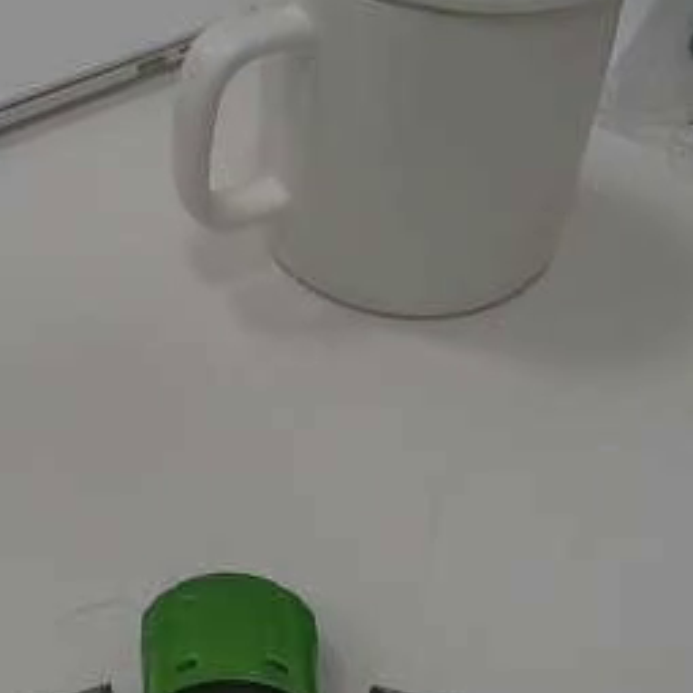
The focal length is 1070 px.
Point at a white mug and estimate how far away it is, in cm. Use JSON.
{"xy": [433, 77], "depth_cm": 24.7}
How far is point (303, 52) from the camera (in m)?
0.257
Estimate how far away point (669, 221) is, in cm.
33.3
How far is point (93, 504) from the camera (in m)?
0.265
